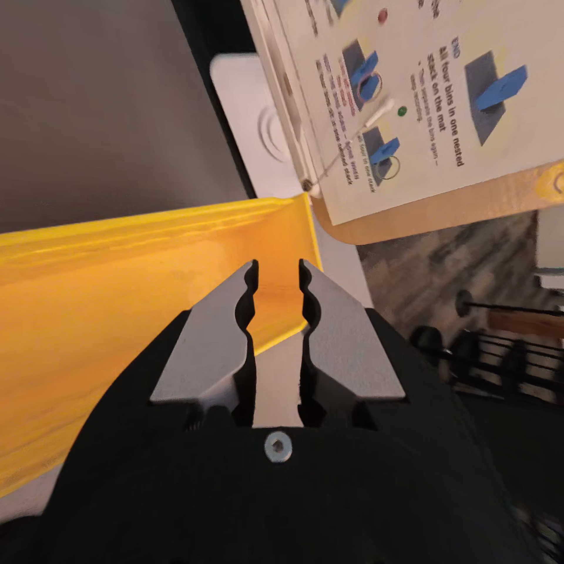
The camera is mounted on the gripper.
the spot at <558, 459> distance from lens - 53 cm
the spot at <92, 447> distance from lens - 5 cm
dist the spot at <92, 447> to the spot at <267, 213> - 20 cm
real distance the spot at <562, 492> to the spot at <546, 324> - 213 cm
